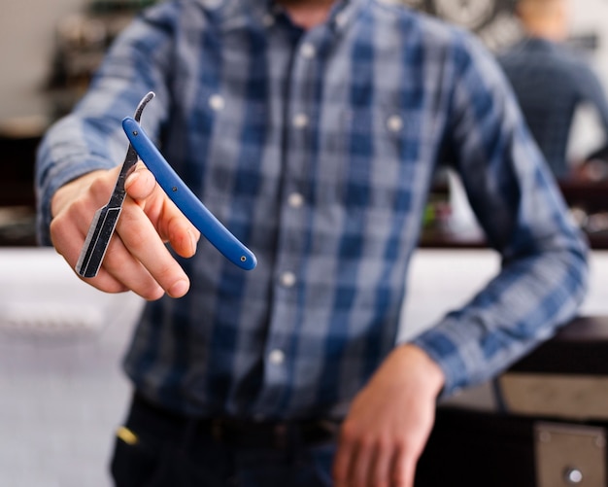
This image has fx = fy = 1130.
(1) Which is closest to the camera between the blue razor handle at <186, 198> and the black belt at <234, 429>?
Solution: The blue razor handle.
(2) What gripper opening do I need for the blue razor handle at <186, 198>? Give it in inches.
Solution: 0.5 in.
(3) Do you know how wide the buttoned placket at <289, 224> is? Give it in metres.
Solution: 0.029 m.
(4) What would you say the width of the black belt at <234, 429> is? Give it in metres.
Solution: 0.033 m.
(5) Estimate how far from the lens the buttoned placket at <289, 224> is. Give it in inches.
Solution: 53.8 in.
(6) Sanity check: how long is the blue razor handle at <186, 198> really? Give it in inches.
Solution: 5.4 in.
